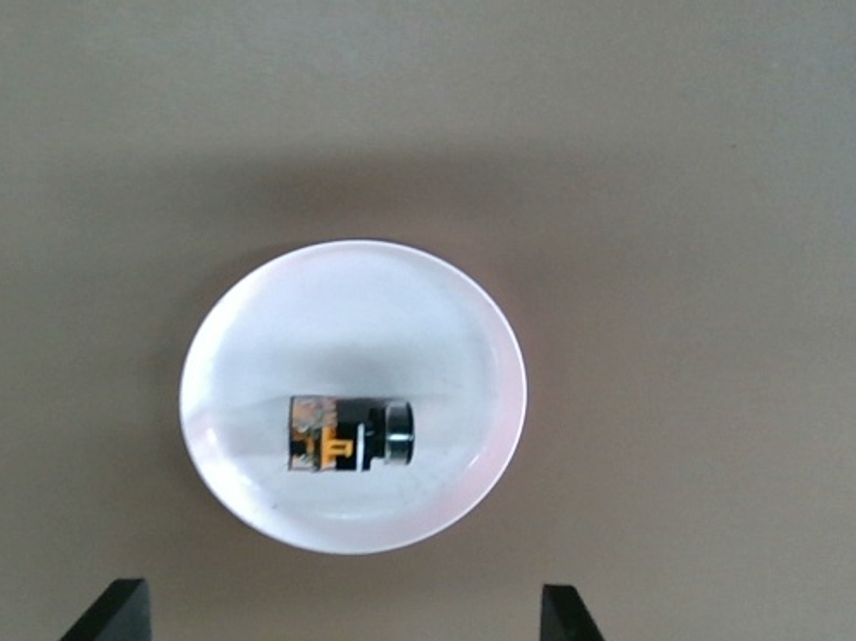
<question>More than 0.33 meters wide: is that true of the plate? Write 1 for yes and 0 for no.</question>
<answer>0</answer>
